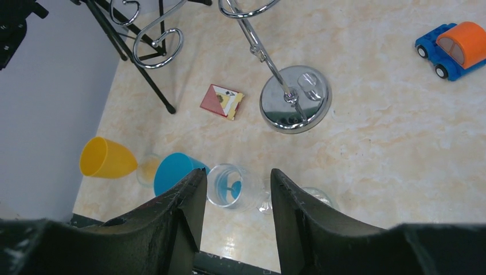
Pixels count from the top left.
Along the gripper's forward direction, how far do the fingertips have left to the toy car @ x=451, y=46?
Around 0.260 meters.
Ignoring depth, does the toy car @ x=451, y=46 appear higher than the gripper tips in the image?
Yes.
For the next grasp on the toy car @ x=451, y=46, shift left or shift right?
Right.
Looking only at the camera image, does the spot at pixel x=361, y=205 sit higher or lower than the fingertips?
Lower.
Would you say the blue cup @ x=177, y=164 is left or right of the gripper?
Left.
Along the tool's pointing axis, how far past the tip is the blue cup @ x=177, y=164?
Around 0.150 meters.
